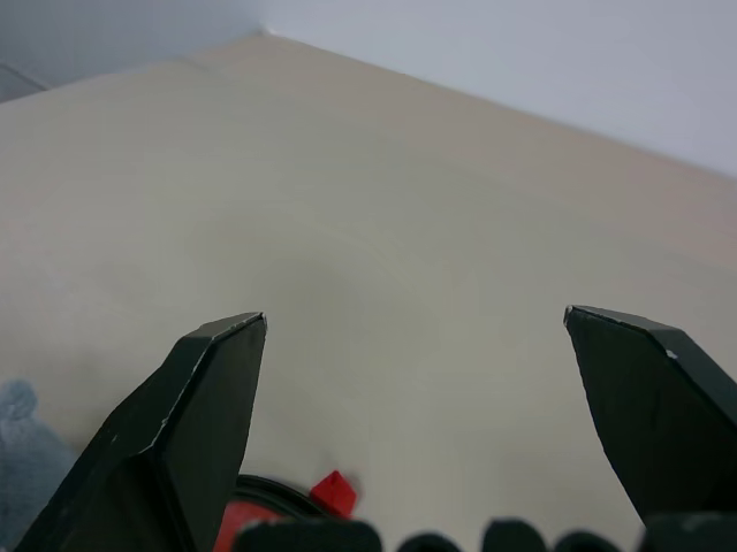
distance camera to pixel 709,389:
6.4 centimetres
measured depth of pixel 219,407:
7.4 centimetres
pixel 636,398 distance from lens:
7.7 centimetres
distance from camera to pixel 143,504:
5.9 centimetres
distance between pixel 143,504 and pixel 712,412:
7.8 centimetres
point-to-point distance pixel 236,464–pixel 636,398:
7.1 centimetres
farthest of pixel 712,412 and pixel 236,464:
Pixel 236,464
